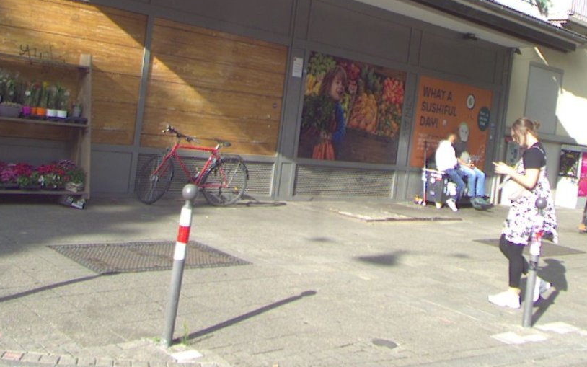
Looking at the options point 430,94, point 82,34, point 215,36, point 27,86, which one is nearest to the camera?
point 27,86

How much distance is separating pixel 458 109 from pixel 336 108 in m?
3.73

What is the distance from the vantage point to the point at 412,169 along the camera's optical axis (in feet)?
46.4

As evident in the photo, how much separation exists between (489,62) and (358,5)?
444cm

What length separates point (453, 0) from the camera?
1140cm

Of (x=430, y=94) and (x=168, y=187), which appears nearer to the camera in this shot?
(x=168, y=187)

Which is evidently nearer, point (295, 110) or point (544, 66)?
point (295, 110)

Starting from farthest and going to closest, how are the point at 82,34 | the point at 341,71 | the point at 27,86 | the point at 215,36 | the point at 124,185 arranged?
the point at 341,71, the point at 215,36, the point at 124,185, the point at 82,34, the point at 27,86

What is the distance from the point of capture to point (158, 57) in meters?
9.72

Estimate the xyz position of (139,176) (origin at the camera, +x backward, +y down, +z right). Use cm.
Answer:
(-976, -10, -213)

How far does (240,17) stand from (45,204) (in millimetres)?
4056

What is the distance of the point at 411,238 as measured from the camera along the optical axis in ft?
32.7

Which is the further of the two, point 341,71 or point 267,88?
point 341,71

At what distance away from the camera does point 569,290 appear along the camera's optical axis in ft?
26.4

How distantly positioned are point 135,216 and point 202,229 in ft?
3.01

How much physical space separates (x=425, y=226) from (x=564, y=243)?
468 centimetres

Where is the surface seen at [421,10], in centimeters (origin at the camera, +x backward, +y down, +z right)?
(-1270, -300, 230)

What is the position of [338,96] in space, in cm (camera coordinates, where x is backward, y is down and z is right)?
(-1238, -146, 78)

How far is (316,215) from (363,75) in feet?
10.3

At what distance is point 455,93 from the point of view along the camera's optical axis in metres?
14.8

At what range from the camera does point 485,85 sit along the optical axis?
51.2ft

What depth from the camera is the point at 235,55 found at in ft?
35.1

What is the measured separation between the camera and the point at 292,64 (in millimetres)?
11485
